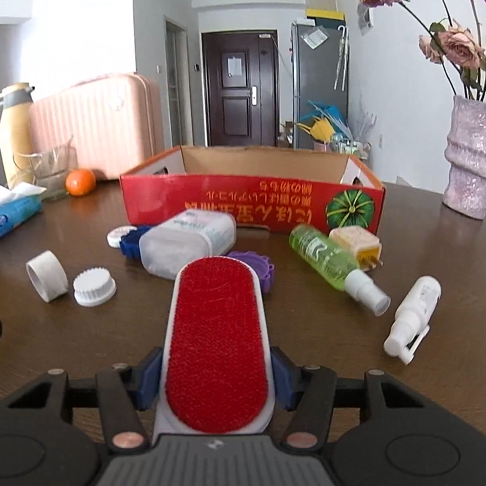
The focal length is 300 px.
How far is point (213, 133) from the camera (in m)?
4.410
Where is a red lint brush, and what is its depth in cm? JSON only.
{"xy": [218, 339], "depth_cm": 13.3}
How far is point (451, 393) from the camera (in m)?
0.149
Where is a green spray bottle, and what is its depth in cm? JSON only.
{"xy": [331, 260], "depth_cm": 24.6}
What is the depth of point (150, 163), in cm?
42.2
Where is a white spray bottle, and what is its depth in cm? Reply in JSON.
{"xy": [415, 315], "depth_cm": 18.4}
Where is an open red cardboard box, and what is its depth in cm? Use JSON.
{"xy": [251, 199], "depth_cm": 32.8}
